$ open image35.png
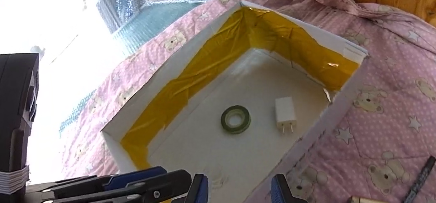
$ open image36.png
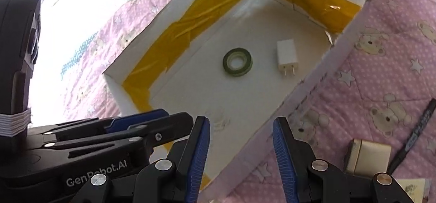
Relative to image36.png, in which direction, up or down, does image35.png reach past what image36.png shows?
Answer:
up
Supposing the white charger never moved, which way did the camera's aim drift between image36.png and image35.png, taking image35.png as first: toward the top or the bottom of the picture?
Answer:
the bottom
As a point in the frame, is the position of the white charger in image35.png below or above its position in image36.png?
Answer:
below
